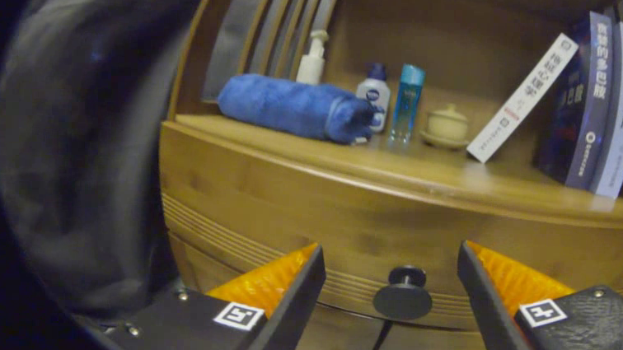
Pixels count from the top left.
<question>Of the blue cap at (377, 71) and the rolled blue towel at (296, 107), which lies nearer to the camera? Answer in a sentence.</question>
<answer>Between the blue cap at (377, 71) and the rolled blue towel at (296, 107), the one that comes first in depth is the rolled blue towel.</answer>
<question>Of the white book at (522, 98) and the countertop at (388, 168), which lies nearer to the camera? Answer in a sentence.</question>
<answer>Between the white book at (522, 98) and the countertop at (388, 168), the one that comes first in depth is the countertop.</answer>
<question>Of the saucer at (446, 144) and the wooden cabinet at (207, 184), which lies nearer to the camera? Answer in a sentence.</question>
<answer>Between the saucer at (446, 144) and the wooden cabinet at (207, 184), the one that comes first in depth is the wooden cabinet.</answer>
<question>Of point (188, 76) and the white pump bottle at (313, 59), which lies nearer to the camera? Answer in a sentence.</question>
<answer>Between point (188, 76) and the white pump bottle at (313, 59), the one that comes first in depth is point (188, 76).</answer>
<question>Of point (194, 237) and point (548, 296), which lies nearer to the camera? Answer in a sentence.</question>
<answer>Between point (194, 237) and point (548, 296), the one that comes first in depth is point (548, 296).</answer>
